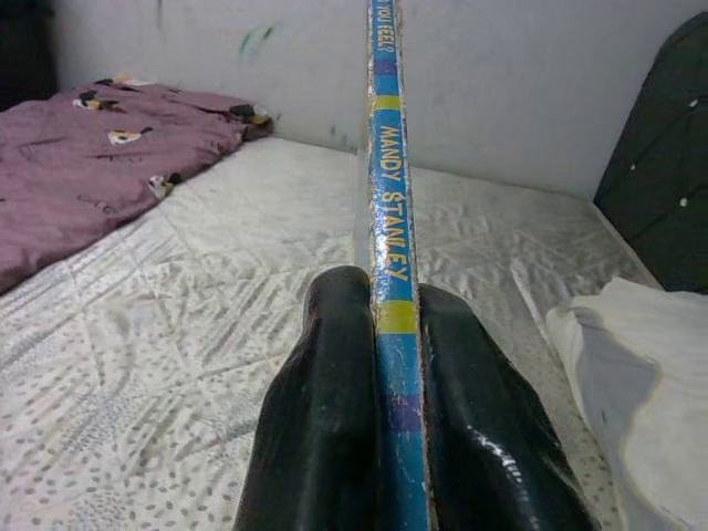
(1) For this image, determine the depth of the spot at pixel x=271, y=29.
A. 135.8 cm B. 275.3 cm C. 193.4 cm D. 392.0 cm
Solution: A
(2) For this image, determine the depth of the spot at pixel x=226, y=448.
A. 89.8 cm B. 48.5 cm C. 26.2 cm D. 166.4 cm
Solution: B
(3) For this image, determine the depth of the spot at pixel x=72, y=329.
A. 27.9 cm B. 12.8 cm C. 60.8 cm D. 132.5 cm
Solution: C
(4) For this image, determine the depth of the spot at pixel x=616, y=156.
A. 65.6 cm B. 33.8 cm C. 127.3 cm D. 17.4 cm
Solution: C
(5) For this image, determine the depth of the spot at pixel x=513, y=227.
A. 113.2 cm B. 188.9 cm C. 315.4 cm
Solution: A
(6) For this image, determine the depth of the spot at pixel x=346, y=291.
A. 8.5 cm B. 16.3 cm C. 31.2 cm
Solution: A
